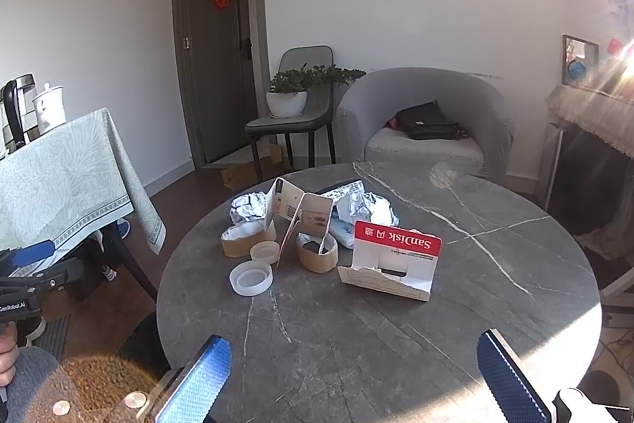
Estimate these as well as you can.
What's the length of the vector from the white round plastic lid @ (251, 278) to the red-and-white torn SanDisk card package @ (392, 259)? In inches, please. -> roughly 5.2 inches
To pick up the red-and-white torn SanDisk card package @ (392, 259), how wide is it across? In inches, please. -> roughly 2.9 inches
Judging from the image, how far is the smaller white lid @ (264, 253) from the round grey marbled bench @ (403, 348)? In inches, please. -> That's roughly 6.9 inches.
